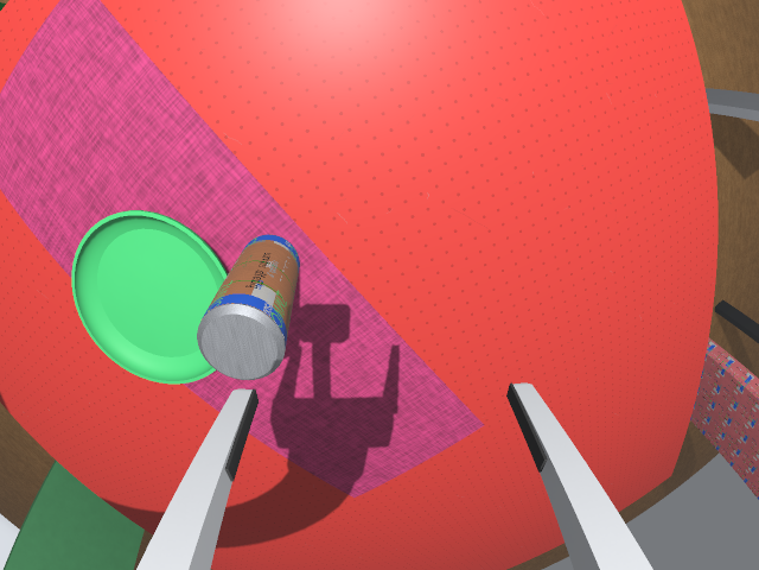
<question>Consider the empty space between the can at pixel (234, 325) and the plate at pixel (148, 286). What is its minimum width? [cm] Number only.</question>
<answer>0.8</answer>
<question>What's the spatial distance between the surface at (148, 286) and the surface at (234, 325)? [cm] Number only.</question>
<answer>18.4</answer>
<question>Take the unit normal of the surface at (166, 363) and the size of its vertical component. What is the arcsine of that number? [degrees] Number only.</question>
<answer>59</answer>
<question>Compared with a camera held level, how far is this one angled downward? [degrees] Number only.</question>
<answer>64</answer>
